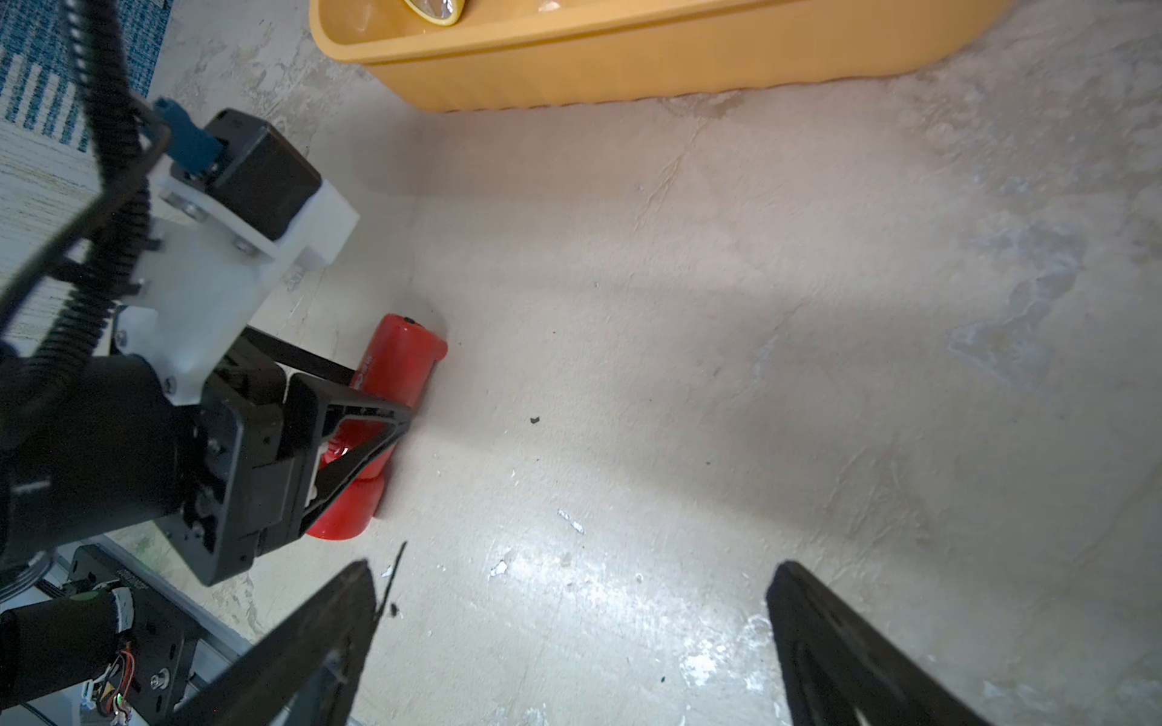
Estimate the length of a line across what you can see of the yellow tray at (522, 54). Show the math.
Physical size ≈ 29.7 cm
Edges: (328, 55), (947, 55)
Size in the image = 947 − 328 = 619 px
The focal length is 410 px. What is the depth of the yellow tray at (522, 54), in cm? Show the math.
Distance from the camera = focal length × physical size / size in the image = 410 × 29.7 / 619 = 19.7 cm
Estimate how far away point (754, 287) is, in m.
0.19
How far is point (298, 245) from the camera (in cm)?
15.4
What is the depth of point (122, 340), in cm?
14.7
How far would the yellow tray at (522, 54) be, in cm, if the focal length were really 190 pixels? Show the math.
Distance from the camera = focal length × physical size / size in the image = 190 × 29.7 / 619 = 9.1 cm
